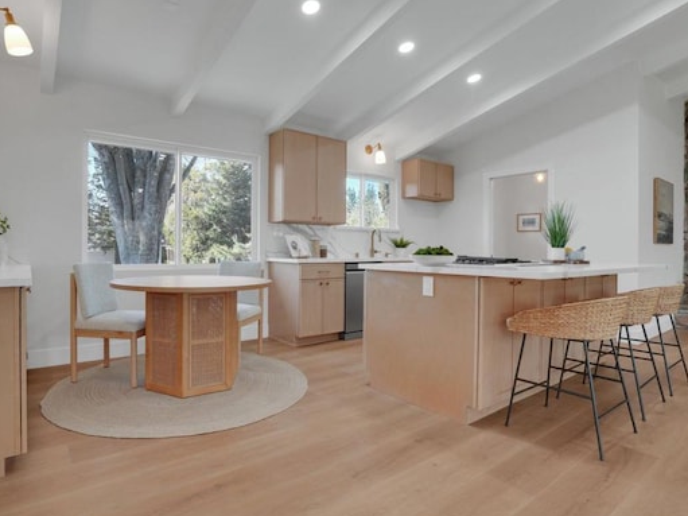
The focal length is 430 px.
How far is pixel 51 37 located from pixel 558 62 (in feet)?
15.1

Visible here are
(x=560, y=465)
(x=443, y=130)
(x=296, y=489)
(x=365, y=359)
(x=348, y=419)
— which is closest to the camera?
(x=296, y=489)

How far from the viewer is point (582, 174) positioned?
213 inches

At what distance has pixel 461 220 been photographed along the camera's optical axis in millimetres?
6648

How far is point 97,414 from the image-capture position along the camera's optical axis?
2.47m

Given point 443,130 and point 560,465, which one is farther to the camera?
point 443,130

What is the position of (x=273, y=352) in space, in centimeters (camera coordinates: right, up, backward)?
(-69, -92, -415)

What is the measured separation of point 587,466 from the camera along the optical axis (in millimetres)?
2140

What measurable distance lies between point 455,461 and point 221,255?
10.6 ft

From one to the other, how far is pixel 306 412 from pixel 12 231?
2816 millimetres

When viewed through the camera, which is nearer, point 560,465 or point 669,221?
point 560,465

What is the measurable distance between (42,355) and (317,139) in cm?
345

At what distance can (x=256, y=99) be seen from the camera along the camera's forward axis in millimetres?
4323

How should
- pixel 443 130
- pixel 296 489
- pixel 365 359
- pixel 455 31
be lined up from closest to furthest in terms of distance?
pixel 296 489 < pixel 365 359 < pixel 455 31 < pixel 443 130

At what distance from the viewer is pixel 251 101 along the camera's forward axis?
4361 millimetres

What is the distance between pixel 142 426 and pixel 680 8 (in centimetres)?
535

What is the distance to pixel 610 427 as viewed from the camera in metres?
2.64

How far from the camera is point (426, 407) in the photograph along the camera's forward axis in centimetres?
277

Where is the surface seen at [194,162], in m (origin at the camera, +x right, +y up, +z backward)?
(-1.59, 1.01, -4.39)

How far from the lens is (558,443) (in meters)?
2.39

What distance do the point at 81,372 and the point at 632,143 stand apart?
19.6 ft

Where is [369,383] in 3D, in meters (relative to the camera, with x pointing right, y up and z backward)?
(0.18, -0.92, -3.17)

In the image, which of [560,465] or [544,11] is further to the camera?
[544,11]
